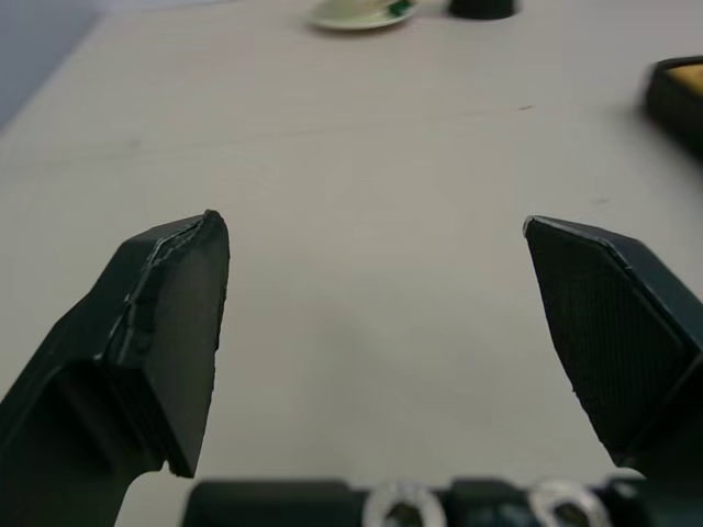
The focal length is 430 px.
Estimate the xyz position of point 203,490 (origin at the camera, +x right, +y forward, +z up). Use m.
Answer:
(-0.015, 0.042, -0.023)

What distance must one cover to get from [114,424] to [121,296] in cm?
1.7

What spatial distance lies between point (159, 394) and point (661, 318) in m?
0.07

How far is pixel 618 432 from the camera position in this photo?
0.220 feet

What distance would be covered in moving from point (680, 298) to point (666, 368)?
10 millimetres

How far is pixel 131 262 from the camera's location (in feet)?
0.21

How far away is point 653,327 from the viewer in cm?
5.9

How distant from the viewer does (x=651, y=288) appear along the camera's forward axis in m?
0.06

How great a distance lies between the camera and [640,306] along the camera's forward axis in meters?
0.06

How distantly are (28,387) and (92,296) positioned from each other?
14mm

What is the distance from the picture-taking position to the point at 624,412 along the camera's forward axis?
66 mm

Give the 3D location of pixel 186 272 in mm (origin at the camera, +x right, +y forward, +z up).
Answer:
(-26, 68, -2)

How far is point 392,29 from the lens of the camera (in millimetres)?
483

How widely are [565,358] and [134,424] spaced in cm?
7.5

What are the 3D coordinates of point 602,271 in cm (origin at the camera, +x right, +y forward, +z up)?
(4.1, 6.9, -0.1)

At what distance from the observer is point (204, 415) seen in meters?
0.07

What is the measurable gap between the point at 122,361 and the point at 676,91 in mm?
351

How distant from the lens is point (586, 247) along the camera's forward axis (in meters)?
0.07
